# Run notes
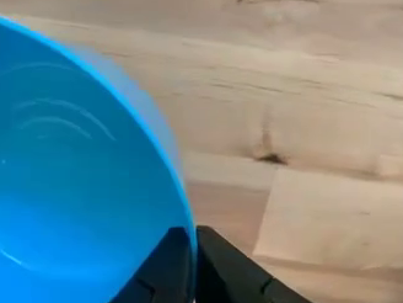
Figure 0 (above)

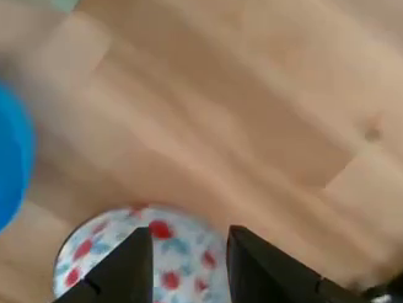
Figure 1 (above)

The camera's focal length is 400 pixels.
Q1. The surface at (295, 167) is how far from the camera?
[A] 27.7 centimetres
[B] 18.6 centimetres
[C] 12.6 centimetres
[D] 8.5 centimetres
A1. A

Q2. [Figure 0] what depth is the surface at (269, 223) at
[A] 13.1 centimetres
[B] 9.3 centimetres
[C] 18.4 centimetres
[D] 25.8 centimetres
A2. C

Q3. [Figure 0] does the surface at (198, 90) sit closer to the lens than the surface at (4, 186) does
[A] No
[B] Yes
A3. A

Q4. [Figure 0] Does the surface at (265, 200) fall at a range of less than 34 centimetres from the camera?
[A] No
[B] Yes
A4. B

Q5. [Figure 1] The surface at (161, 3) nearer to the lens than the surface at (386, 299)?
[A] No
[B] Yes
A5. B

